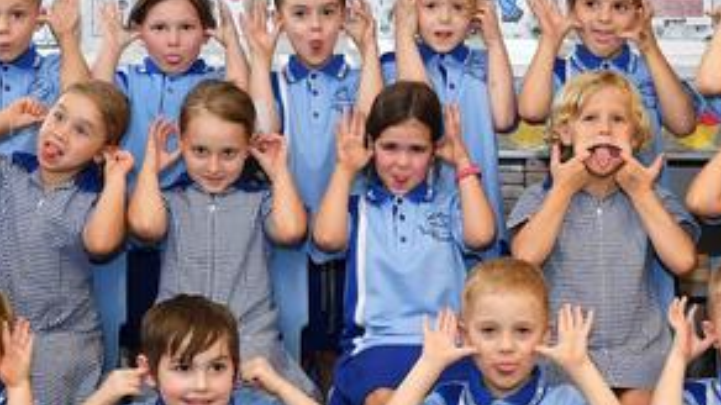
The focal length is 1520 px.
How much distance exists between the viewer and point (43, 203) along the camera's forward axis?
3052 millimetres

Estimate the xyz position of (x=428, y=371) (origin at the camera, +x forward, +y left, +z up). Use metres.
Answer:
(2.45, -0.11, -0.27)

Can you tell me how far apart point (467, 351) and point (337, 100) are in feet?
3.15

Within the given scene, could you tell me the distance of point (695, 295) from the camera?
11.1ft

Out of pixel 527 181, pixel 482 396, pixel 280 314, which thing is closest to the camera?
pixel 482 396

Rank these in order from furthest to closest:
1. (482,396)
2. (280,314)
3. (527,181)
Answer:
(527,181) > (280,314) > (482,396)

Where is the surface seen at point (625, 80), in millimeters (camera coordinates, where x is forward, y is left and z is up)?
(2876, -507, 234)

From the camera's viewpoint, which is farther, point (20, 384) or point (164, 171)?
point (164, 171)

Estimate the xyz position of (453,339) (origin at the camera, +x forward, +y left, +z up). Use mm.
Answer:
(2461, -150, -222)

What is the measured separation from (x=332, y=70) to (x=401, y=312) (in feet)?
2.12

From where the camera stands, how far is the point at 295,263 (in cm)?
307

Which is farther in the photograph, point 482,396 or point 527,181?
point 527,181

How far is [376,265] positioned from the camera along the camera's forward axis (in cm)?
291

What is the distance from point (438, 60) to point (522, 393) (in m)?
0.98

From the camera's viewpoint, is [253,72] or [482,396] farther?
[253,72]

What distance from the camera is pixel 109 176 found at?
2942 mm

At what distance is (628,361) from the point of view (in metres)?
2.75

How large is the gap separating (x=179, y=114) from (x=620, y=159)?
968mm

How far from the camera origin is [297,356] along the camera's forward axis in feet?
10.2

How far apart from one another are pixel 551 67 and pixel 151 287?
954 millimetres

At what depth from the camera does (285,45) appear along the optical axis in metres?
4.16

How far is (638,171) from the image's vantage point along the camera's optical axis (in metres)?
2.76

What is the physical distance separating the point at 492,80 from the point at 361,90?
27 centimetres
